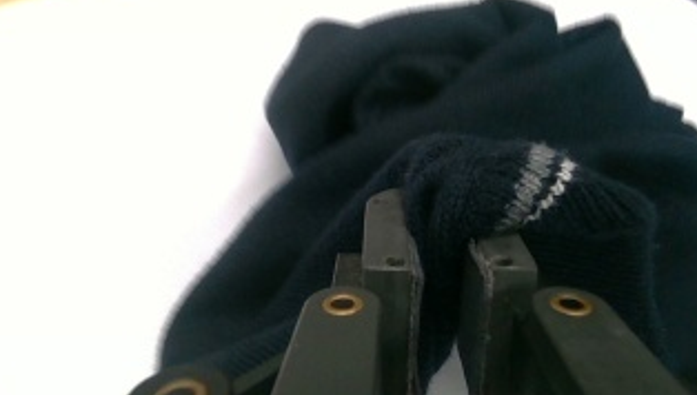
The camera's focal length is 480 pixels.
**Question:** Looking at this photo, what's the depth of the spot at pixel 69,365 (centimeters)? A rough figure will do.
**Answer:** 20

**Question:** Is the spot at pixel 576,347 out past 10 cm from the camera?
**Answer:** nope

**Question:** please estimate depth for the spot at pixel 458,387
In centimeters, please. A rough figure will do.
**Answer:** 21

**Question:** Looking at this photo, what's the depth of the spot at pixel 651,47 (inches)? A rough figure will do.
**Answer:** 14

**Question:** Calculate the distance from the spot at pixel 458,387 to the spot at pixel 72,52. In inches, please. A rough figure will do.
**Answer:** 11

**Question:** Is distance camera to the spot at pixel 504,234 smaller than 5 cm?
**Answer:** nope

